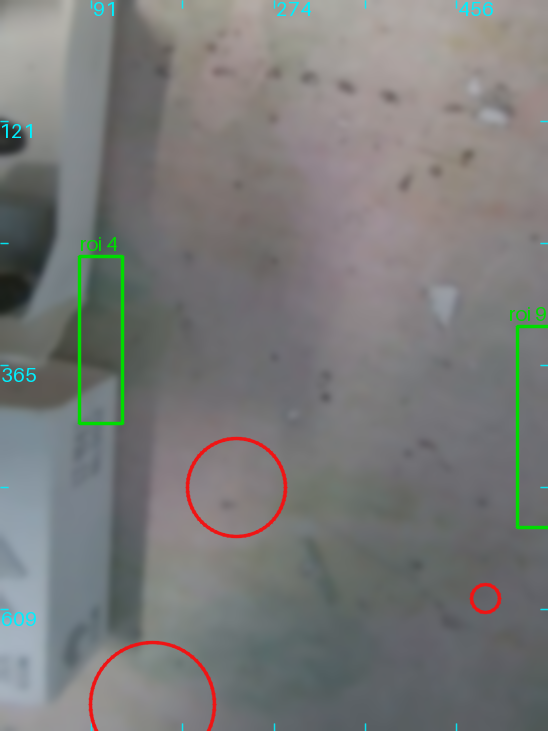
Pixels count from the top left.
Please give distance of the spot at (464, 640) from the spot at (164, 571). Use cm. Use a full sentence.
The segment joining the spot at (464, 640) and the spot at (164, 571) has a length of 5.1 cm.
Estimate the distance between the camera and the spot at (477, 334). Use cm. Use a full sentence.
Looking through the camera, the spot at (477, 334) is about 9.0 cm away.
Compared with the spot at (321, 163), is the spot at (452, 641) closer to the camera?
no
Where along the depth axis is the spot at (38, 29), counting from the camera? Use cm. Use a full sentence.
As far as I can tell, the spot at (38, 29) is 9.0 cm from the camera.
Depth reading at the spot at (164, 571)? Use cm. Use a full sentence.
The spot at (164, 571) sits 12.3 cm from the camera.
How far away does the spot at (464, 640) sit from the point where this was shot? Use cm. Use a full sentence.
From where the picture was taken, the spot at (464, 640) is about 10.9 cm away.
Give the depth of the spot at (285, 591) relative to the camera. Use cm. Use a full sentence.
In camera coordinates, the spot at (285, 591) has a depth of 11.7 cm.
